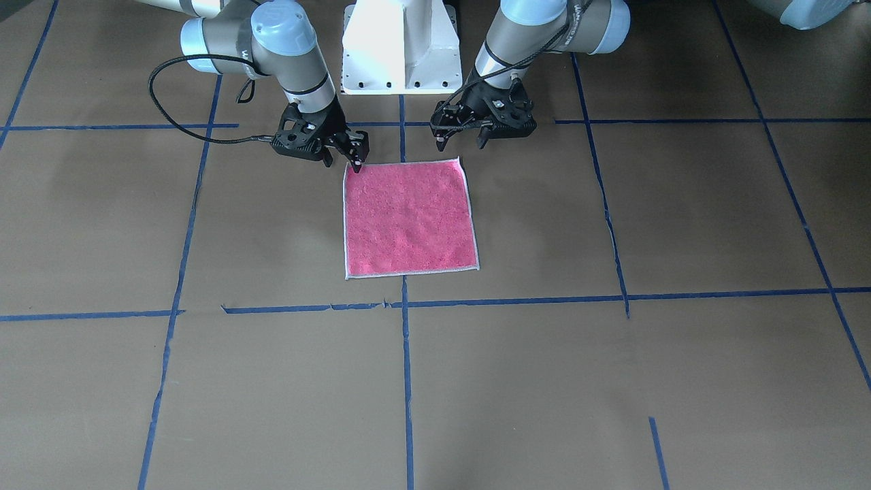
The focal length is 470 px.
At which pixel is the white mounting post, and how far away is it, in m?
(388, 46), 1.004 m
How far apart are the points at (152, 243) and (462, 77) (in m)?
0.71
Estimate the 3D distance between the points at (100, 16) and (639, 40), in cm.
125.9
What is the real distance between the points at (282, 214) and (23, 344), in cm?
46.6
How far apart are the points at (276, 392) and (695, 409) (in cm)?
69.4
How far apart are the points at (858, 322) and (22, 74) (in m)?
1.73
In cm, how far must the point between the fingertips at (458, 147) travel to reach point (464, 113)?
10.4
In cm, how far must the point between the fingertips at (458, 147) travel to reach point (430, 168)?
10.5
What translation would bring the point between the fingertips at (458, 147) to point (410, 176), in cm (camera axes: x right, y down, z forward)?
-9.3, 4.2, 7.5
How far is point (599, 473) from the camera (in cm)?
73.6
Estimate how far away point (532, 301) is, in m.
0.85
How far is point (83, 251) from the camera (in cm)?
84.9
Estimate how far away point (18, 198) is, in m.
0.88
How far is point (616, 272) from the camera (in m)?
0.88
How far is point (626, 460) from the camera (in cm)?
74.3
